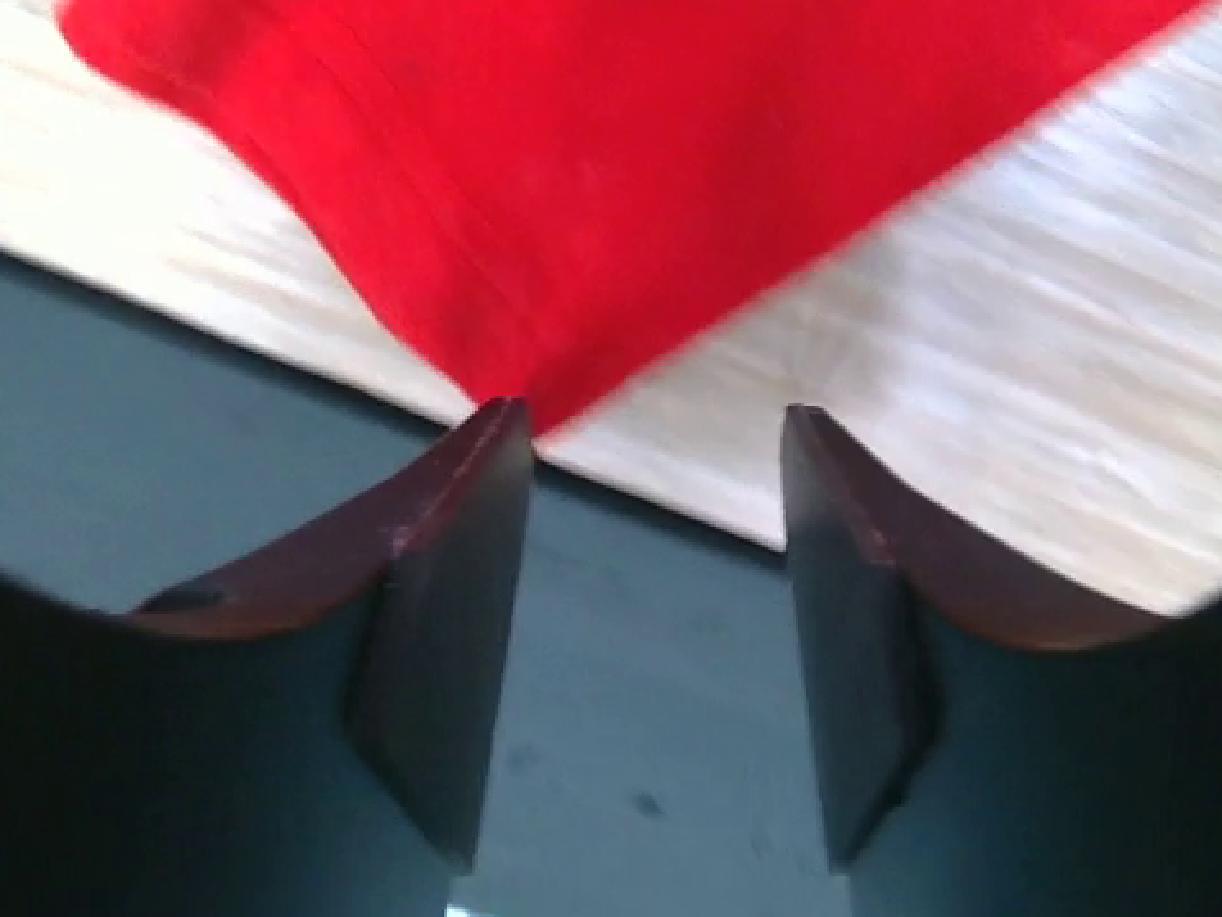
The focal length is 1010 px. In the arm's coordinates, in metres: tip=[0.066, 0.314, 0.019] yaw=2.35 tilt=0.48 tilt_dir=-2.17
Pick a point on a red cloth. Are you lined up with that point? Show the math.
Red cloth: at (589, 3)
Going straight down, the gripper lands at: (657, 402)
Error right in the picture: about -0.008 m
Error up in the picture: about 0.060 m
Picture right, in the arm's axes = (cos(yaw), sin(yaw)) = (cos(2.35), sin(2.35)) = (-0.703, 0.711)
Picture up, in the arm's axes = (-sin(yaw), cos(yaw)) = (-0.711, -0.703)
Move = error right * picture right + error up * picture up = -0.008 * (-0.703, 0.711) + 0.060 * (-0.711, -0.703) = (-0.037, -0.048) m
Goal = tip + move = (0.066, 0.314) + (-0.037, -0.048) = (0.029, 0.266) m
Distance to move = sqrt((-0.037)^2 + (-0.048)^2) = 0.061 m
Lined up (within 0.02 m)? 0.061 >= 0.02, so no
